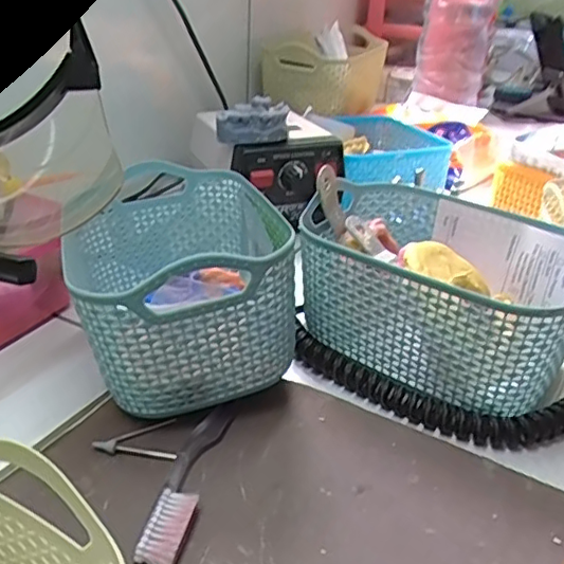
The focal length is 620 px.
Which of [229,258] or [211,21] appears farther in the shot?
[211,21]

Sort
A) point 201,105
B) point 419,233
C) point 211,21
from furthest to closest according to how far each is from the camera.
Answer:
point 211,21, point 201,105, point 419,233

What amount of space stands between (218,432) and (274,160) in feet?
0.86

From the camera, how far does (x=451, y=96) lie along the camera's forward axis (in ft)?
2.63

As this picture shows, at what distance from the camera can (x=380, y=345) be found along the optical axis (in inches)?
14.10

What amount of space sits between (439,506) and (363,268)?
0.417 feet

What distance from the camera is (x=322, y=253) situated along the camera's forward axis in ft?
1.17

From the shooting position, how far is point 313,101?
700 mm

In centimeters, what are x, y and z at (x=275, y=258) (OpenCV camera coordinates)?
(-0.3, -1.1, 30.1)

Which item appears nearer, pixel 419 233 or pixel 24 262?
pixel 24 262

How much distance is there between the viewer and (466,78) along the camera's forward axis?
2.548 feet

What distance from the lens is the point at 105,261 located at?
1.407 feet

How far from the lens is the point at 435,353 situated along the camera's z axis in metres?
0.34

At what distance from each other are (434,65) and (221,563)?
0.67 metres

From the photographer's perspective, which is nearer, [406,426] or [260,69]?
[406,426]

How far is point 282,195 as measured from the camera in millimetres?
527

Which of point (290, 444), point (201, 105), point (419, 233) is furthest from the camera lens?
point (201, 105)

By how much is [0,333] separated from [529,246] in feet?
1.10

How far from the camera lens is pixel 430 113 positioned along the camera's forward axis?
0.71m

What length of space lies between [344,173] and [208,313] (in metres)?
0.30

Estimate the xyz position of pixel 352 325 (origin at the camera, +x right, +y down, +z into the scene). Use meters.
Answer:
(0.042, 0.026, 0.365)

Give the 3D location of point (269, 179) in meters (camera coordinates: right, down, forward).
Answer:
(-0.011, -0.086, 0.519)
